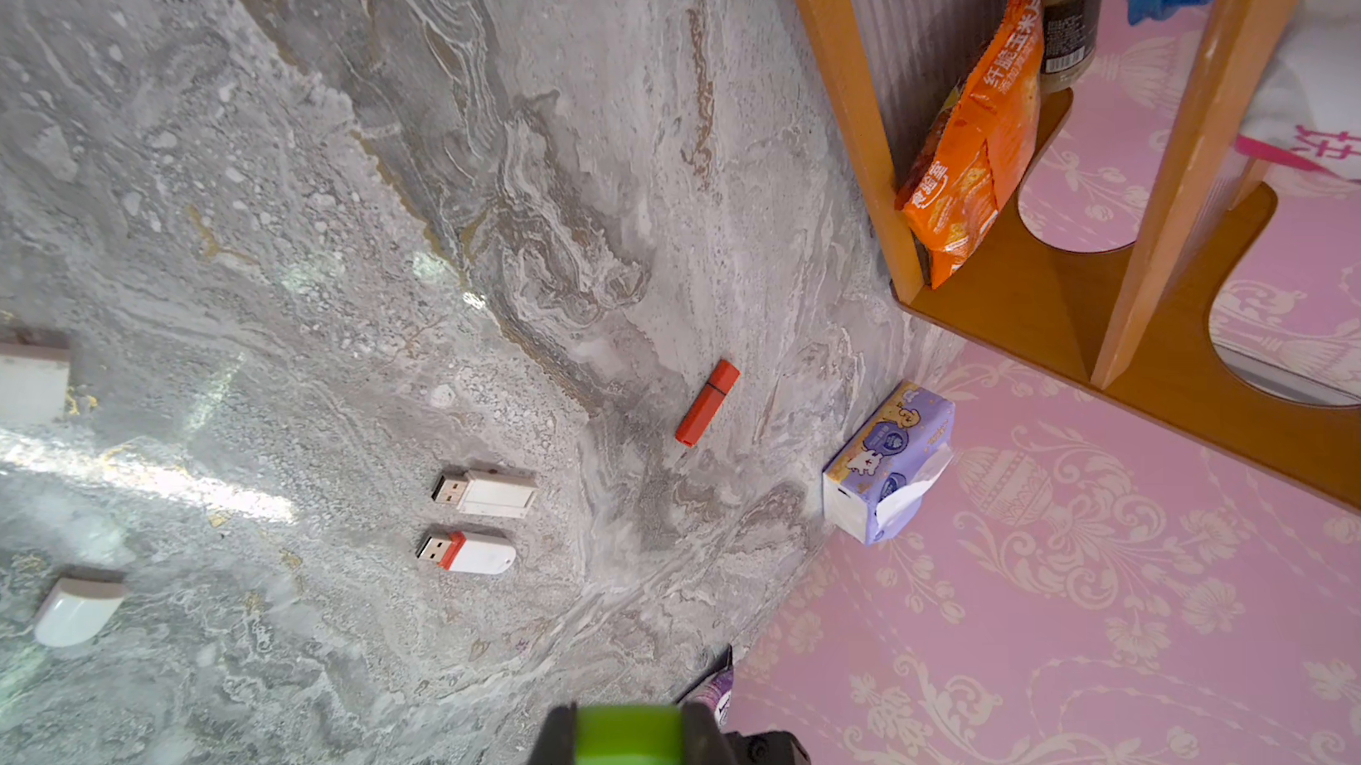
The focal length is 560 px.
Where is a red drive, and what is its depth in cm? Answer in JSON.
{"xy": [721, 379], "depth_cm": 34.3}
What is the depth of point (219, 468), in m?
0.185
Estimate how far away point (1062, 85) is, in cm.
35.7
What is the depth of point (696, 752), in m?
0.079
